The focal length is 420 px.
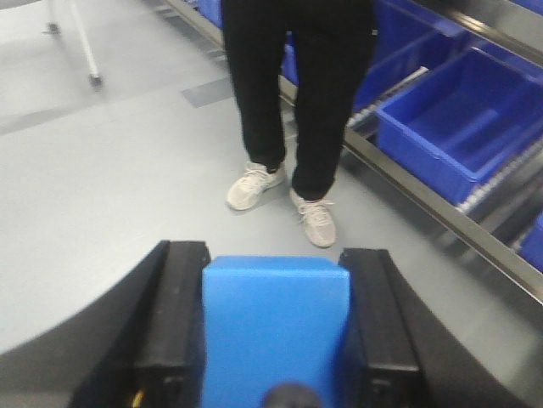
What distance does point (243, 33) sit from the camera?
40.05 inches

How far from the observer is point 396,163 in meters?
1.341

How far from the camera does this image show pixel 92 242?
1.238 meters

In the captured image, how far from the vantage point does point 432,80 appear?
1.351m

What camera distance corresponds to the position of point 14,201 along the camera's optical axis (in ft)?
4.297

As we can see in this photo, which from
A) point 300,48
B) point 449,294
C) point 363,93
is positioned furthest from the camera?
point 363,93

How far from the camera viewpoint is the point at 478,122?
4.707 feet

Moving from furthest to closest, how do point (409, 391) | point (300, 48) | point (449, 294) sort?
point (449, 294), point (300, 48), point (409, 391)

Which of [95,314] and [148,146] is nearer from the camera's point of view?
[95,314]

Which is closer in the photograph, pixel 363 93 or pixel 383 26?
pixel 363 93

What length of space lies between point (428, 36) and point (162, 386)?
160.5 cm

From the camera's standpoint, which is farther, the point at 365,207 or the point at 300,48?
the point at 365,207

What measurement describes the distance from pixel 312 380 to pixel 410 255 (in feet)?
4.422

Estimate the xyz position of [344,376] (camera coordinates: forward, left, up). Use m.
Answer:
(0.091, -0.018, -0.042)

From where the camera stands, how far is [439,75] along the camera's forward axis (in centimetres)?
136.1

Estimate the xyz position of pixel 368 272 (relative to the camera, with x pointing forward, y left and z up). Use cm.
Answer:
(10.3, -2.7, -2.2)

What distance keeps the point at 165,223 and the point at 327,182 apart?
522 millimetres

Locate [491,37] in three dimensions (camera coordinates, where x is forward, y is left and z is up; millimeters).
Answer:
(843, -463, 294)

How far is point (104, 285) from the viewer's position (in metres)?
1.173

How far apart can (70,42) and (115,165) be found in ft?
2.714

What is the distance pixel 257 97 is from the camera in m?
1.188

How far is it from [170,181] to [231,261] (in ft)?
4.464

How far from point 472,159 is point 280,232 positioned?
0.658m
